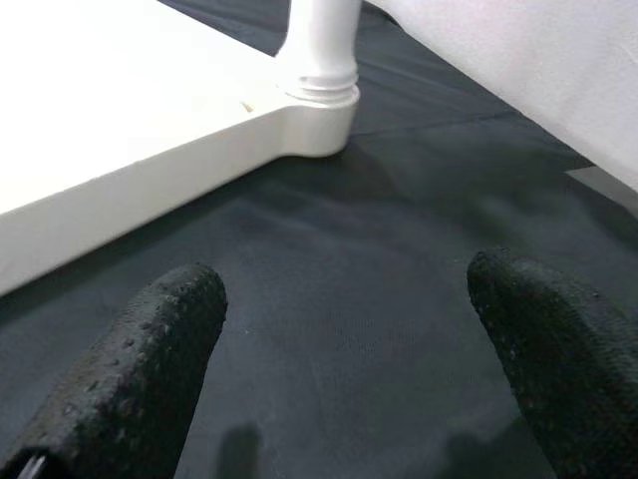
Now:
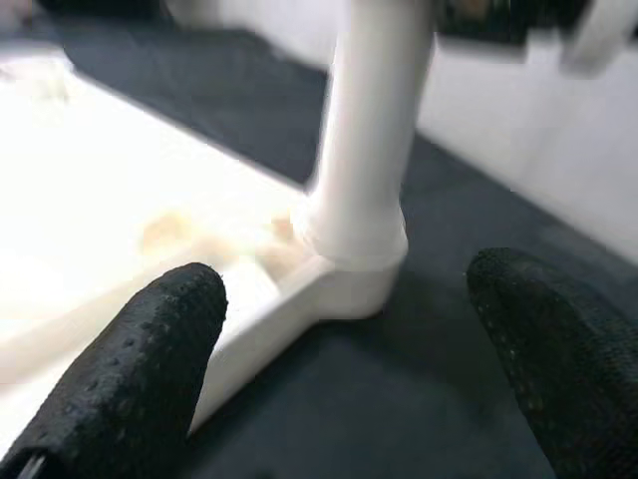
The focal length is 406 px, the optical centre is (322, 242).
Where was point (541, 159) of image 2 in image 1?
[528, 59]
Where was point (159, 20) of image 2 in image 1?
out of view
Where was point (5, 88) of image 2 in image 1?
out of view
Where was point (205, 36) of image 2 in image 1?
out of view
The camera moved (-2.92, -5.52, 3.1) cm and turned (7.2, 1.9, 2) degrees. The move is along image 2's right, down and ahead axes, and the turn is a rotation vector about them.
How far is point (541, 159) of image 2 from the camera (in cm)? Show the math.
Same point in image 1: (528, 59)
Lens distortion: small
Corrected for the turn = (528, 59) rotated by (-7.2, -1.9, -2) degrees = (497, 113)
Shift in y = 113 - 159 = -46 px
Pixels from centre = 113 - 242 = -129 px
Depth = (focal length * move down - pixels from centre * move ahead) / shift = (406 * (-5.52) - (-129) * 3.1) / (-46) = (-2241.12 - (-399.9)) / (-46) = -1841.22 / (-46) = 40.0 cm
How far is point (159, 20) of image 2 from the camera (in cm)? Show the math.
Same point in image 1: out of view, so can't triangulate
Depth ~ 83.3 cm
